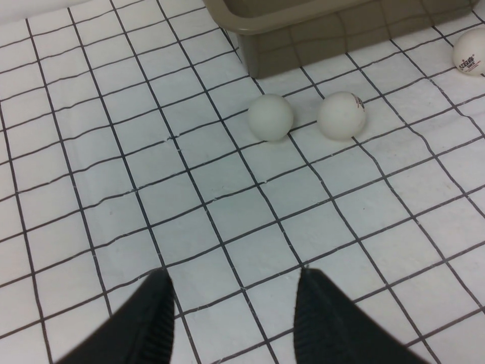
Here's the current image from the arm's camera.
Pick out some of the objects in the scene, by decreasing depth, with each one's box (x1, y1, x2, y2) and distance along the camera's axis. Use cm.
- white ball: [248, 94, 294, 142]; 38.7 cm
- white ball: [317, 92, 367, 141]; 37.9 cm

